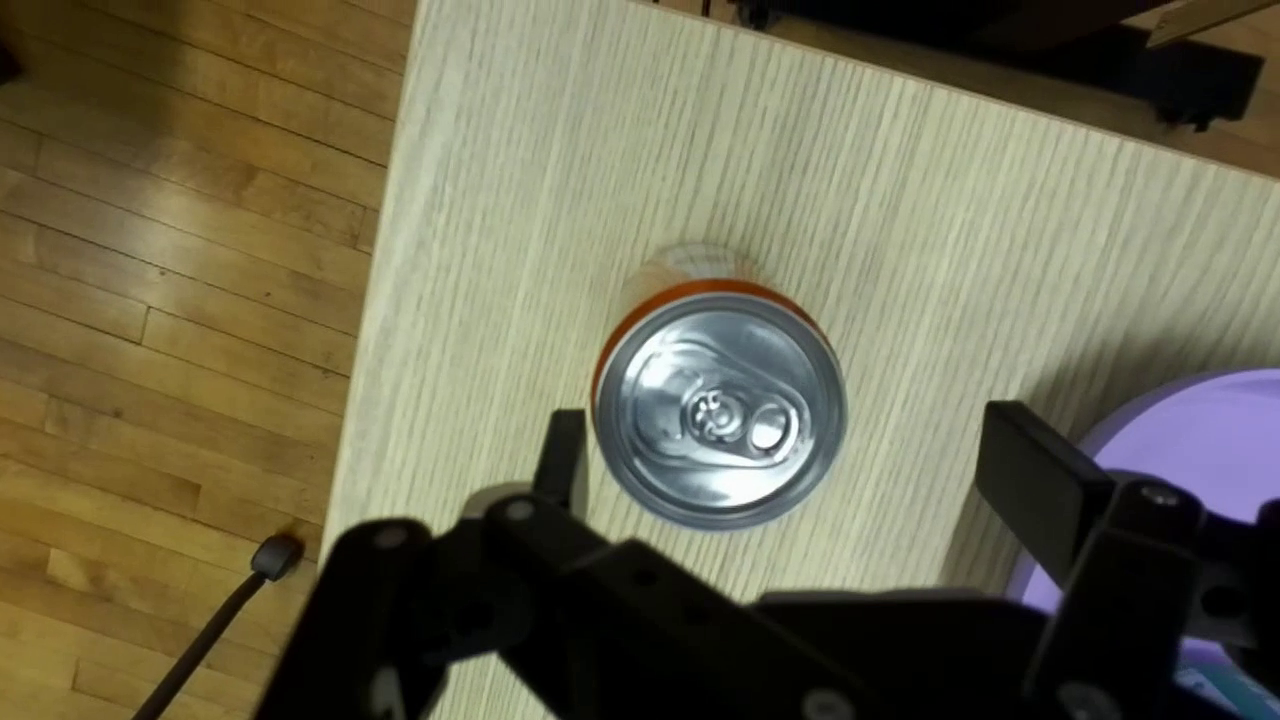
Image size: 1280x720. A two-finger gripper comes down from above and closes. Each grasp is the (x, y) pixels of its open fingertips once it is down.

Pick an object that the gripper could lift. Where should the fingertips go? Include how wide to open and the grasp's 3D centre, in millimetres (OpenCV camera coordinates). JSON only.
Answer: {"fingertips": [[564, 412], [859, 341]], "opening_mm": 77, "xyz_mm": [16, 6, 186]}

